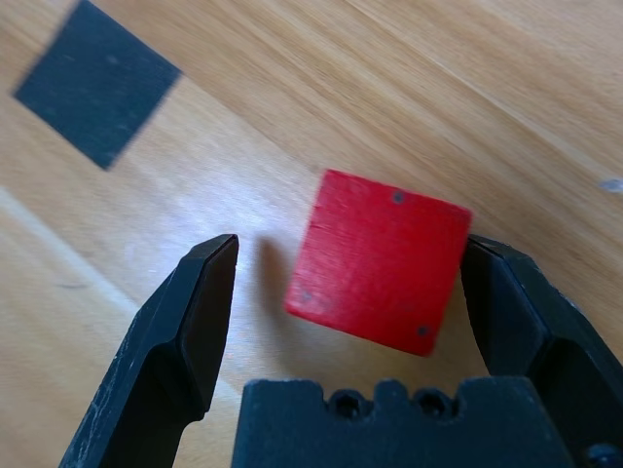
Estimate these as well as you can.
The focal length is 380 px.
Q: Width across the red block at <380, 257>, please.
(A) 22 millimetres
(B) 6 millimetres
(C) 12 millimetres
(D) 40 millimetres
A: D
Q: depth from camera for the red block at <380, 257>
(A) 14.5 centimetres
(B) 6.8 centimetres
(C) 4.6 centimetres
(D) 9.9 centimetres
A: D
